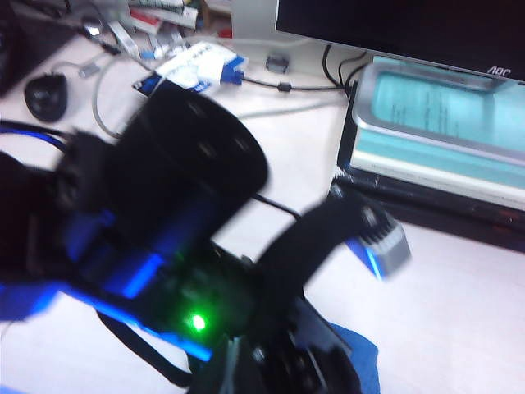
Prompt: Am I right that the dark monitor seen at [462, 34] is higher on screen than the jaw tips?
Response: Yes.

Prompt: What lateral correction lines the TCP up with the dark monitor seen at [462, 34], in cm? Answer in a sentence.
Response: The lateral offset of the dark monitor seen at [462, 34] from the gripper fingertips is 21.8 cm to the right.

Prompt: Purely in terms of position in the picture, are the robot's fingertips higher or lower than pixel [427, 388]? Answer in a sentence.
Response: In the picture, the robot's fingertips appear higher than pixel [427, 388].

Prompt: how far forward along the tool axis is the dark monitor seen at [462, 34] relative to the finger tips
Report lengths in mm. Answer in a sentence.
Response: The remaining forward travel before the fingers are even with the dark monitor seen at [462, 34] is 391 mm.

